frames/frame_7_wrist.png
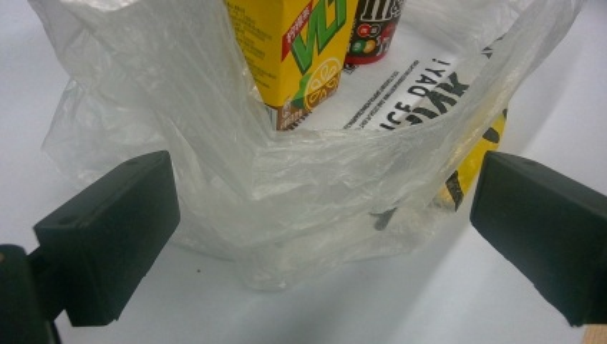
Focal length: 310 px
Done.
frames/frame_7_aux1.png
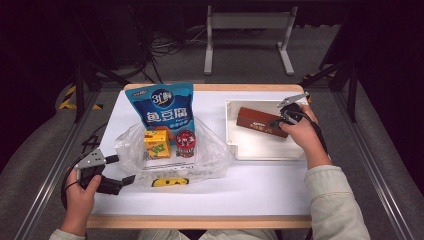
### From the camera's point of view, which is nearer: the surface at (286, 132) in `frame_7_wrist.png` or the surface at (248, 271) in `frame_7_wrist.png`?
The surface at (248, 271) in `frame_7_wrist.png` is nearer.

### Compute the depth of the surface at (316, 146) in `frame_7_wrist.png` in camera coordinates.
17.9 cm.

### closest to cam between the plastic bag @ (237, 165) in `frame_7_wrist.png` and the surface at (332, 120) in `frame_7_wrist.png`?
Looks like the plastic bag @ (237, 165) in `frame_7_wrist.png`.

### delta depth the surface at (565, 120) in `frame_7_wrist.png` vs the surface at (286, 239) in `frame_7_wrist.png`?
The surface at (565, 120) in `frame_7_wrist.png` is 7.8 cm farther back.

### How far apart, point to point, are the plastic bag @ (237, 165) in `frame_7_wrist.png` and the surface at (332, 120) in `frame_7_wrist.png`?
Roughly 7.5 cm in a straight line.

